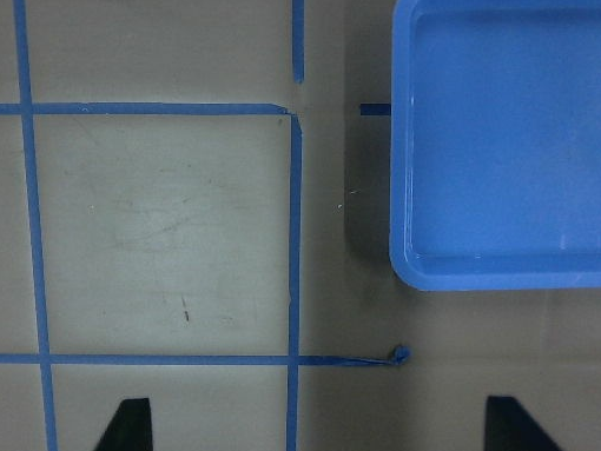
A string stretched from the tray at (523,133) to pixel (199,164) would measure 29.2 centimetres.
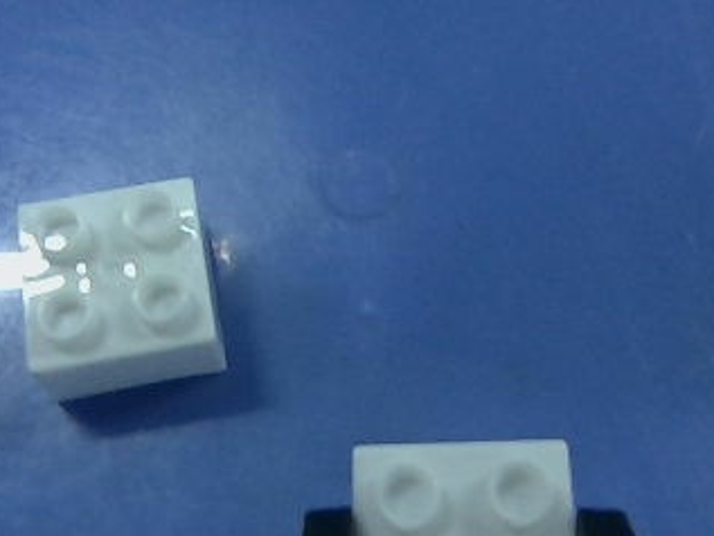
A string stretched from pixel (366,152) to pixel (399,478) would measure 8.2 centimetres.
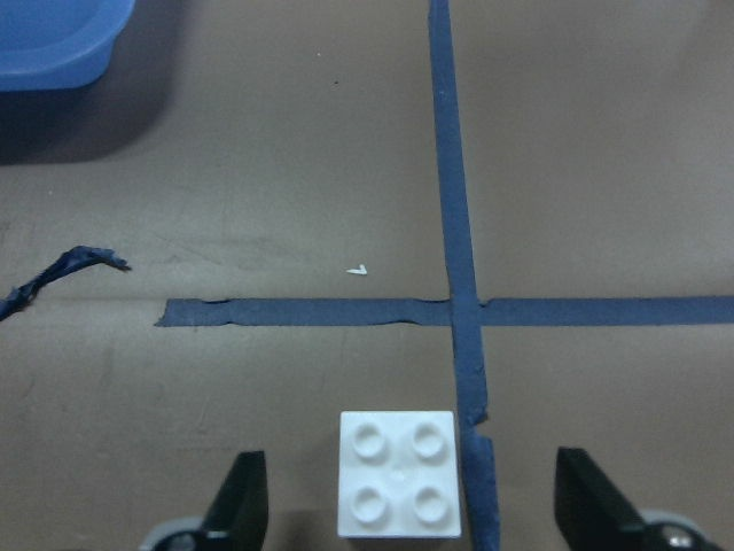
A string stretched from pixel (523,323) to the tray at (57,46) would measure 19.7 centimetres.
